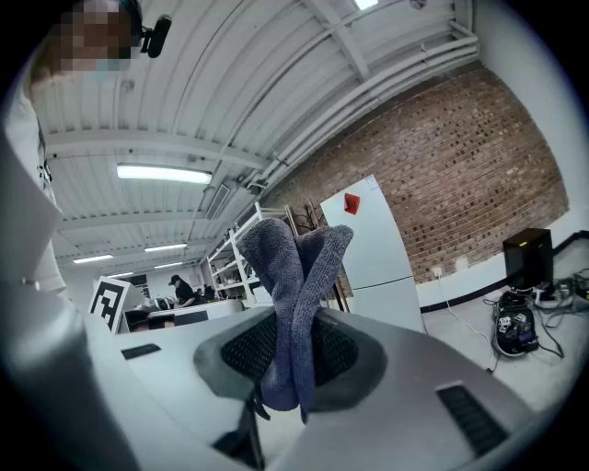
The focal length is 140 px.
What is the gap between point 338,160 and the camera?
1.704 meters

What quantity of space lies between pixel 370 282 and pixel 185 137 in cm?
254.1

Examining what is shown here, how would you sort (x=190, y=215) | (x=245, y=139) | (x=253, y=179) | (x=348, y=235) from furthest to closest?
(x=190, y=215) > (x=253, y=179) > (x=245, y=139) > (x=348, y=235)

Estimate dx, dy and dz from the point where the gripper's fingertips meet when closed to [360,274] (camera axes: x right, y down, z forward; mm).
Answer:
(567, 248, 988)

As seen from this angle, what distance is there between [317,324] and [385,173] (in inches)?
72.28

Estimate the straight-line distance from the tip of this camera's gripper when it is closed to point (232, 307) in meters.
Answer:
0.078

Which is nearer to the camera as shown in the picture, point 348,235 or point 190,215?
point 348,235

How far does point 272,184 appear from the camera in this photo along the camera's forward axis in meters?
2.552

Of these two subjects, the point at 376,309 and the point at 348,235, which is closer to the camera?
the point at 348,235

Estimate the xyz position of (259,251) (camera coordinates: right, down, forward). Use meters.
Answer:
(-0.025, 0.009, 0.098)

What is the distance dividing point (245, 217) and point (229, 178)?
1.018 m

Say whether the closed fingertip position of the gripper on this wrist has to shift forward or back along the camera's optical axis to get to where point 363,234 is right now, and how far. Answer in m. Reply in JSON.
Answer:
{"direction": "forward", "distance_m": 0.947}

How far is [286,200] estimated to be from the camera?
7.763ft

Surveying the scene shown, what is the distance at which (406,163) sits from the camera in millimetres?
1187

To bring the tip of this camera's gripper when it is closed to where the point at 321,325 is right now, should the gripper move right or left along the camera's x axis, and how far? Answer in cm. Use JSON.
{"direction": "right", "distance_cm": 2.5}

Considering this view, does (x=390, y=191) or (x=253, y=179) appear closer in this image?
(x=390, y=191)

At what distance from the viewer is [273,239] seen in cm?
9.9

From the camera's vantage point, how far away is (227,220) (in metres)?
3.223

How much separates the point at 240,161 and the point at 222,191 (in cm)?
72.2

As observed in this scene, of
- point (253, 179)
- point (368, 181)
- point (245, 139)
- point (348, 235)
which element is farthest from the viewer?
point (253, 179)

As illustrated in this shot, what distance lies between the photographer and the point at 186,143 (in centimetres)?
122.8

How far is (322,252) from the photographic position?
0.324 ft

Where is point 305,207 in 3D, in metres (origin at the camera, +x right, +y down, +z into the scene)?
(0.147, -0.417, 1.810)

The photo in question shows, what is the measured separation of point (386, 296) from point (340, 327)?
1221 millimetres

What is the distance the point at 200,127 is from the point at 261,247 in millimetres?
2075

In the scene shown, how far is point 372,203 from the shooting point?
98.8 centimetres

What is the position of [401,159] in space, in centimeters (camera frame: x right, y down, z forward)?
(120.9, -89.3, 121.1)
